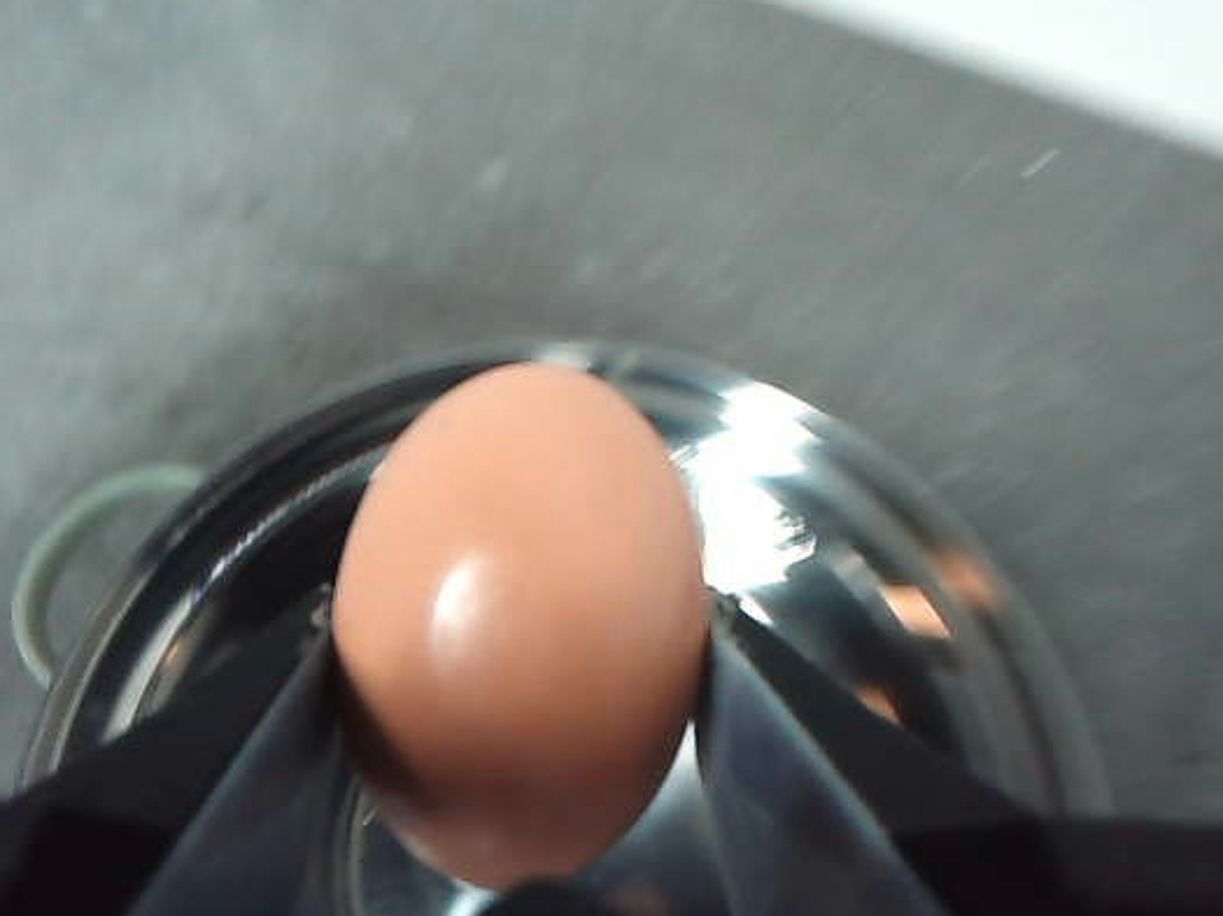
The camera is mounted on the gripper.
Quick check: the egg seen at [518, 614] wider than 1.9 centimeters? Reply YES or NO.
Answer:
YES
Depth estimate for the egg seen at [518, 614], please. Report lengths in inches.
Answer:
4.0 inches
